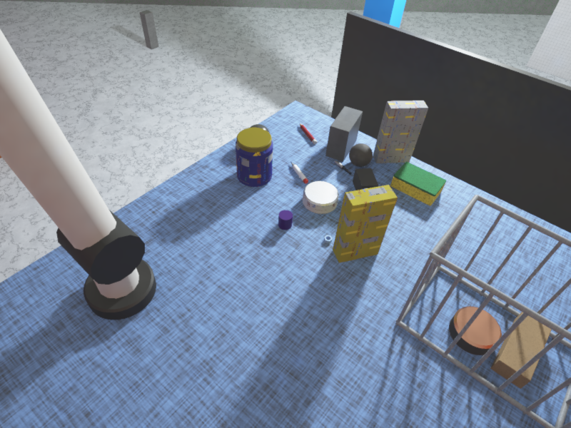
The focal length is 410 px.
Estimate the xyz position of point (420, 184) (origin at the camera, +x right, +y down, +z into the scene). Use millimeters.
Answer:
(332, -73, 996)

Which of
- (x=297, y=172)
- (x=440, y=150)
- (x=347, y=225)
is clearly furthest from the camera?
(x=440, y=150)

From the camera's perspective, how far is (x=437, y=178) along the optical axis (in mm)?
1014

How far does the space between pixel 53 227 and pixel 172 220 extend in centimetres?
132.8

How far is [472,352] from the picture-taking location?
73.1 centimetres

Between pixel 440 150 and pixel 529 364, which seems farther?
pixel 440 150

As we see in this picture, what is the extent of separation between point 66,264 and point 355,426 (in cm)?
63.6

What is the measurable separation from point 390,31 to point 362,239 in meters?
0.76

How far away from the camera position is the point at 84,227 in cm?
59.7

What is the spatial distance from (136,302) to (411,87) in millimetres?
1044

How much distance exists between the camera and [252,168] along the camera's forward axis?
0.97 meters

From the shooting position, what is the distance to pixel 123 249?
657 mm

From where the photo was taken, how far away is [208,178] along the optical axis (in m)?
1.03

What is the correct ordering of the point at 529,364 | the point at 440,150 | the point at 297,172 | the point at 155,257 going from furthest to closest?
the point at 440,150 > the point at 297,172 > the point at 155,257 > the point at 529,364

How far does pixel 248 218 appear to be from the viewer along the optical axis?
0.94 metres

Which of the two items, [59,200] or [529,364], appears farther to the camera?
[529,364]

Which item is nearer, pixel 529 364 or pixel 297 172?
pixel 529 364

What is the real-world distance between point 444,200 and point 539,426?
523 mm

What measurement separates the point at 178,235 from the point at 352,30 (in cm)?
90.0

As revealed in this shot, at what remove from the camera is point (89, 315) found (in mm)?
756

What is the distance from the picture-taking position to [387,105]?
998mm

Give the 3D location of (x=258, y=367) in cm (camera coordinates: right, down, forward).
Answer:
(-4.6, 26.7, 70.4)

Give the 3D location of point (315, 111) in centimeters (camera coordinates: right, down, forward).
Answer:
(9.5, -31.9, 126.6)
